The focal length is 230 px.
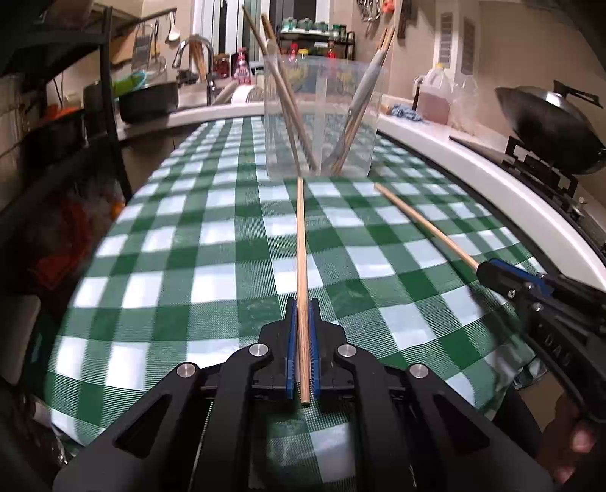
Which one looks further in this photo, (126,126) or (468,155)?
(126,126)

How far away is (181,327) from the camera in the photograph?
12.1cm

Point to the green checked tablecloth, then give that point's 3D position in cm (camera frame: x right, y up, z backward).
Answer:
[212, 242], at (-7.5, 0.3, -18.3)

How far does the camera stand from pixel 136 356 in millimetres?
100

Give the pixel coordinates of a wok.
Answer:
(549, 125)

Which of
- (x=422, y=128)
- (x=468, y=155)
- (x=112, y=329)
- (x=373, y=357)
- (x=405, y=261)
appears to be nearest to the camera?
(x=373, y=357)

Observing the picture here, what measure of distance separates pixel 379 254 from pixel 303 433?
14.1 centimetres

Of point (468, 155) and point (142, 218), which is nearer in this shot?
point (142, 218)

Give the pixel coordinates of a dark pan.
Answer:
[150,100]

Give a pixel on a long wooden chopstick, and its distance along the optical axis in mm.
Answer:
[300, 242], 177 mm

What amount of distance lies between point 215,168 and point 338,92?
201 mm

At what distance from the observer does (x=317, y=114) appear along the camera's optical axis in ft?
0.798

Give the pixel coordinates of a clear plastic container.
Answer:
(324, 114)

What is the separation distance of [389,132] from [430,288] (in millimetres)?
460

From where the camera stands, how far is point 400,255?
18.1 cm

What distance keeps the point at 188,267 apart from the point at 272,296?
7.0cm

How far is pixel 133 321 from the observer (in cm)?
11.8

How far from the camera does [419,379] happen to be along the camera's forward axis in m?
0.061

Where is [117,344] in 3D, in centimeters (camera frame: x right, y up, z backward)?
(-11.8, -6.2, -10.2)

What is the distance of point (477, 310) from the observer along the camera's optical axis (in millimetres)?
136

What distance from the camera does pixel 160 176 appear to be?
29.7 centimetres

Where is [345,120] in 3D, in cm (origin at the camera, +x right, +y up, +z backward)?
(5.1, 15.4, -25.3)
